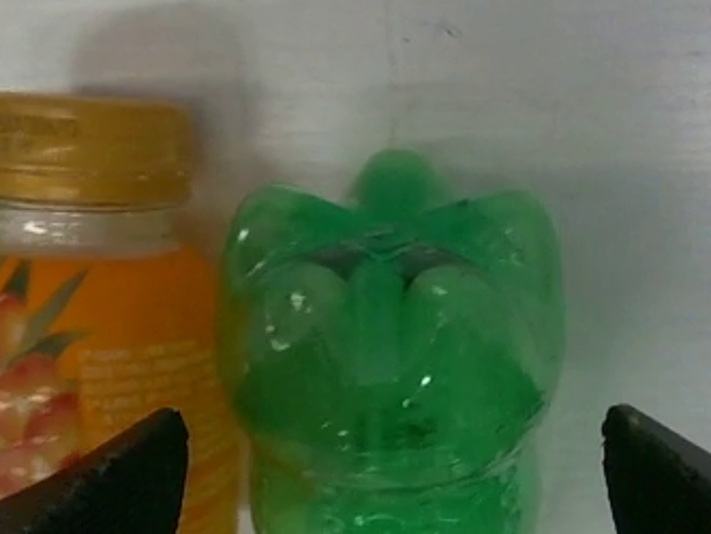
viewer distance to point (x=97, y=46) ... 178 millimeters
deeper of point (x=78, y=264) and point (x=583, y=374) ... Point (x=583, y=374)
farther-by point (x=172, y=50) vs point (x=37, y=429) ... 32 millimeters
camera-to-point (x=395, y=119) distance ... 171 millimeters
point (x=138, y=402) z-depth ... 148 millimeters
